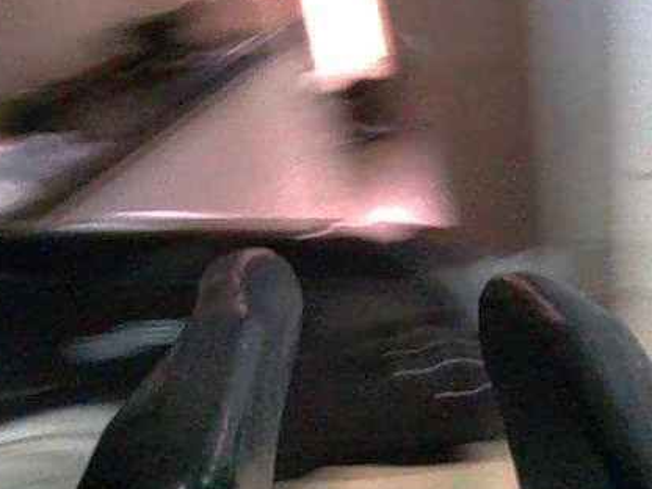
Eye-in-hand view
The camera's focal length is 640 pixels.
Is pixel 187,450 nearer the camera than pixel 223,271, or is it the reverse? -> pixel 187,450
From pixel 223,271, how far is pixel 632,408? -> about 5.4 centimetres
Depth of pixel 503,405 minus depth of pixel 220,430? -> about 3.3 centimetres
